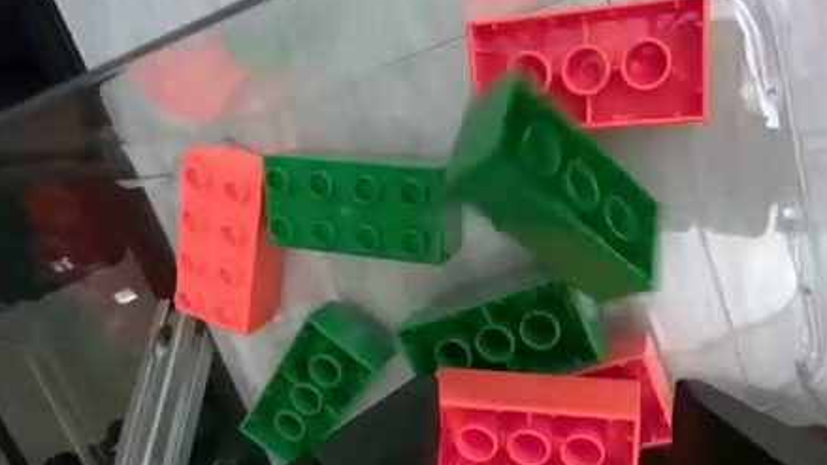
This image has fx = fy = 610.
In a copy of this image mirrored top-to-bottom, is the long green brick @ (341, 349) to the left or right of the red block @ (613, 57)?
left
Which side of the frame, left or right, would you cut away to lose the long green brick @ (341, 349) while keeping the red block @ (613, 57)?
left
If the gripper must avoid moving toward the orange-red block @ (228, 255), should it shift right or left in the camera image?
right
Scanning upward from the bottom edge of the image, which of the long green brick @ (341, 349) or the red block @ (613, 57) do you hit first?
the long green brick
